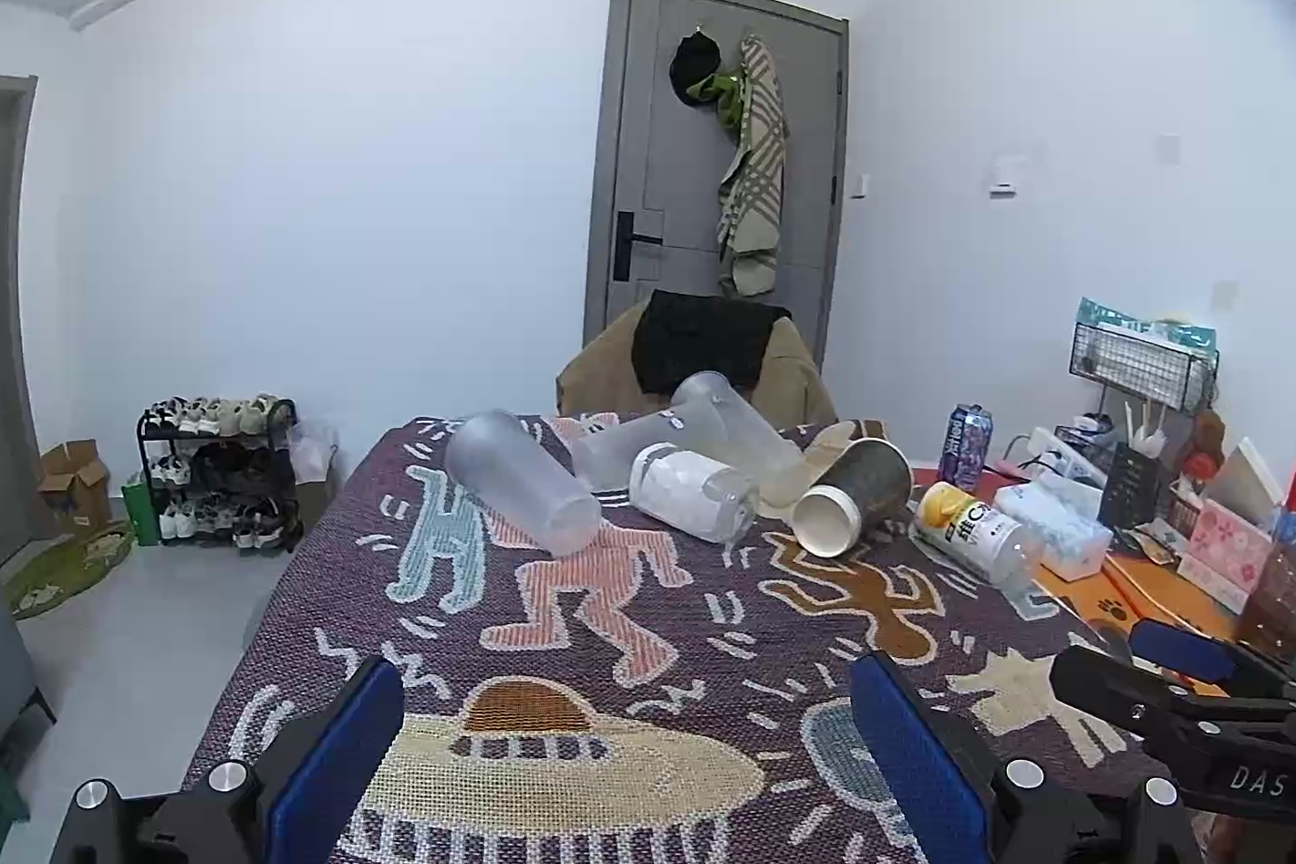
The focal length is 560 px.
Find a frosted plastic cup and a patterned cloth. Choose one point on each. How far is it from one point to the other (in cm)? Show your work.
Frosted plastic cup: pixel (495, 458), depth ≈ 47.9 cm
Patterned cloth: pixel (627, 837), depth ≈ 22.4 cm
Difference across the image ≈ 22.2 cm
Depth difference = 47.9 - 22.4 = 25.5 cm
Total distance = sqrt(difference across the image^2 + depth difference^2) = sqrt(22.2^2 + 25.5^2) = 33.8 cm
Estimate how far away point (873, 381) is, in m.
1.68
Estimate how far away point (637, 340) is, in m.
1.20
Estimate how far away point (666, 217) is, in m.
1.71
